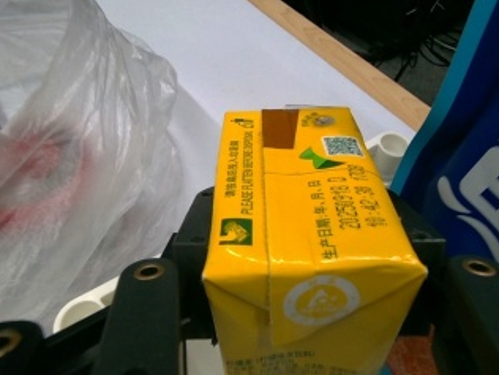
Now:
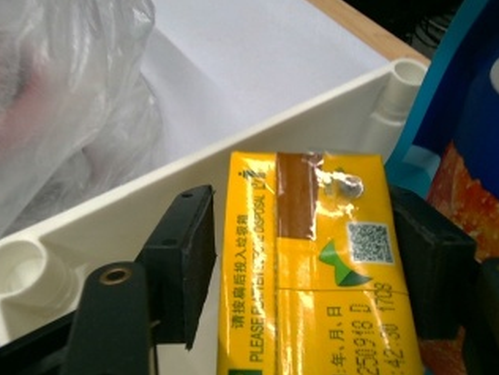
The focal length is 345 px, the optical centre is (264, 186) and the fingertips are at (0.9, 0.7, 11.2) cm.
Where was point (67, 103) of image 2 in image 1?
[114, 182]
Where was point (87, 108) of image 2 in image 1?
[128, 182]
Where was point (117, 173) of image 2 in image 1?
[147, 225]
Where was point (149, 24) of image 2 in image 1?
[173, 94]
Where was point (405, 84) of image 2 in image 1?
[389, 155]
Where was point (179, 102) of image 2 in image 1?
[197, 151]
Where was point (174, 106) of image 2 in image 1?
[192, 156]
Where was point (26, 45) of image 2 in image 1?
[87, 143]
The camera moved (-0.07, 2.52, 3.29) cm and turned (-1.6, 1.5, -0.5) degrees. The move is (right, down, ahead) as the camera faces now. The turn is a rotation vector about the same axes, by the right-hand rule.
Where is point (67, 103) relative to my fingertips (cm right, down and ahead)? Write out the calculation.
Match in image 1: (114, 182)
Lens distortion: small
With the camera's turn undone = (114, 182) rotated by (1.6, -1.5, 0.5) degrees = (103, 171)
Disparity in y = 171 - 103 = 68 px
Pixels from centre = 171 - 186 = -15 px
Depth = (focal length * move down - pixels from centre * move ahead) / disparity = (345 * 2.52 - (-15) * 3.29) / 68 = (869.4 - (-49.35)) / 68 = 918.75 / 68 = 13.5 cm
Right of the camera = (x - centre x) * depth / focal length = (67 - 264) * 13.5 / 345 = -7.7 cm
Down from the camera = (y - centre y) * depth / focal length = (103 - 186) * 13.5 / 345 = -3.2 cm
From the fingertips = (right, down, depth) - fingertips = (-7.7, -3.2, 13.5) - (0.9, 0.7, 11.2) = (-8.6, -3.9, 2.3) cm
Between the fingers? no
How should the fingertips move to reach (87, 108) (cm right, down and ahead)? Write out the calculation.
Match in image 1: (128, 182)
Lens distortion: small
With the camera's turn undone = (128, 182) rotated by (1.6, -1.5, 0.5) degrees = (117, 171)
Disparity in y = 171 - 108 = 63 px
Pixels from centre = 171 - 186 = -15 px
Depth = (focal length * move down - pixels from centre * move ahead) / disparity = (345 * 2.52 - (-15) * 3.29) / 63 = (869.4 - (-49.35)) / 63 = 918.75 / 63 = 14.6 cm
Right of the camera = (x - centre x) * depth / focal length = (87 - 264) * 14.6 / 345 = -7.5 cm
Down from the camera = (y - centre y) * depth / focal length = (108 - 186) * 14.6 / 345 = -3.3 cm
From the fingertips = (right, down, depth) - fingertips = (-7.5, -3.3, 14.6) - (0.9, 0.7, 11.2) = (-8.4, -4.0, 3.4) cm
Between the fingers? no
